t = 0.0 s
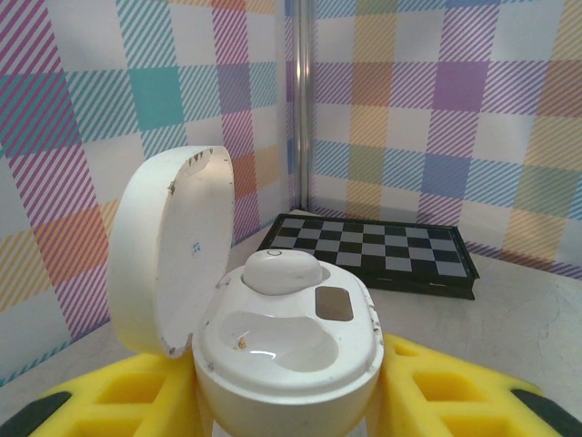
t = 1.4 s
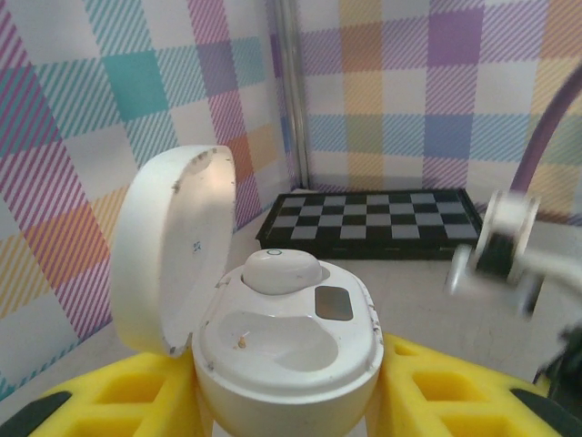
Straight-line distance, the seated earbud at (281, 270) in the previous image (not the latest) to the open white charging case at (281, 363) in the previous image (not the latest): 2.6cm.
